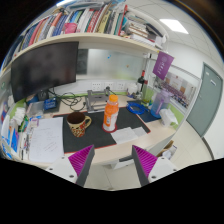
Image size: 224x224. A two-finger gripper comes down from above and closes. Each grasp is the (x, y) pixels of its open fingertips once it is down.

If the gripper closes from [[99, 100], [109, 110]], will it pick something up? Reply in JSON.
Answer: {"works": false, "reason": "misses"}

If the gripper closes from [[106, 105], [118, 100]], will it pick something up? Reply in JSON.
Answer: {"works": true}

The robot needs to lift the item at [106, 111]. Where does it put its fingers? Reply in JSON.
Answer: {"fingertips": [[104, 102], [121, 103]]}

